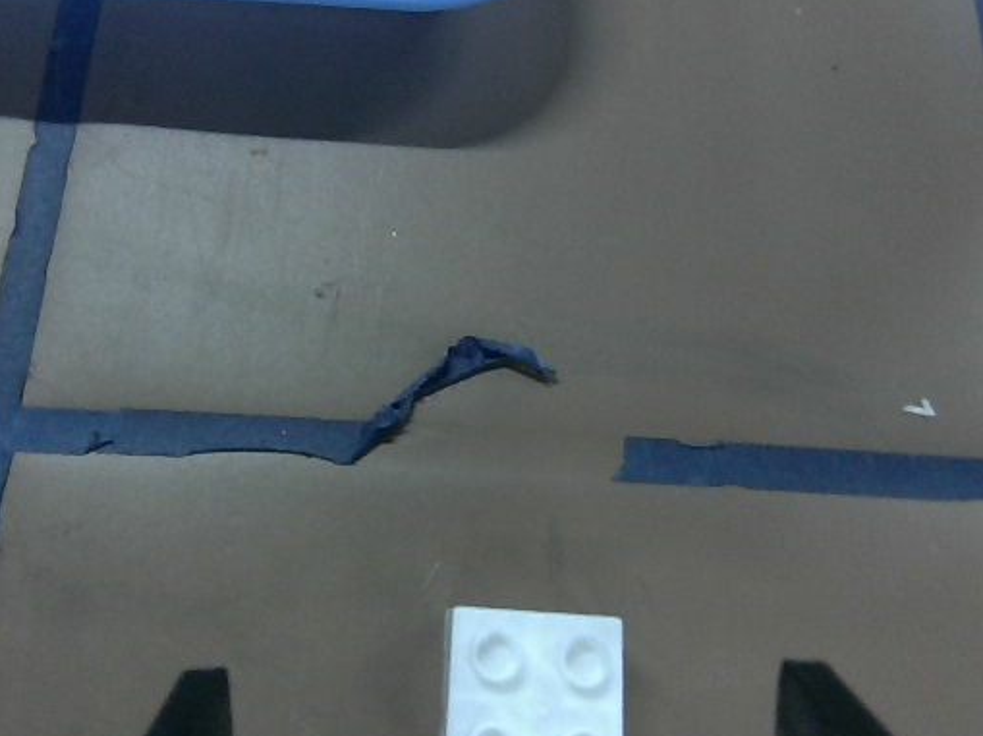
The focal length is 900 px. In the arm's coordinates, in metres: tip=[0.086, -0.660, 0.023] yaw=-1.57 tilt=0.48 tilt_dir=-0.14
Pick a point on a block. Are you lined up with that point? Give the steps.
Block: at (533, 677)
Spot straight below the gripper: (496, 687)
Error right in the image ≈ 0.007 m
Error up in the image ≈ 0.002 m
Image right, in the arm's axes = (cos(yaw), sin(yaw)) = (cos(-1.57), sin(-1.57)) = (0.001, -1.000)
Image up, in the arm's axes = (-sin(yaw), cos(yaw)) = (1.000, 0.001)
Move = error right · image right + error up · image up = 0.007 · (0.001, -1.000) + 0.002 · (1.000, 0.001) = (0.002, -0.007) m
Goal = tip + move = (0.086, -0.660) + (0.002, -0.007) = (0.088, -0.667) m
Length of the move = √(0.002² + (-0.007)²) = 0.007 m
Lined up (within 0.02 m)? 0.007 < 0.02, so yes
